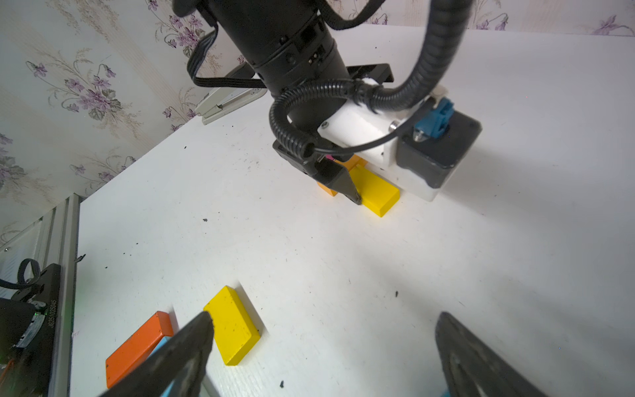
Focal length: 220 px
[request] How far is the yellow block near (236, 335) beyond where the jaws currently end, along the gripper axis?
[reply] 61 millimetres
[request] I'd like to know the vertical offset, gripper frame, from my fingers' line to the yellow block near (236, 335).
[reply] Down by 102 millimetres
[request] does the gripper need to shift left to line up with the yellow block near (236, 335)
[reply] Yes
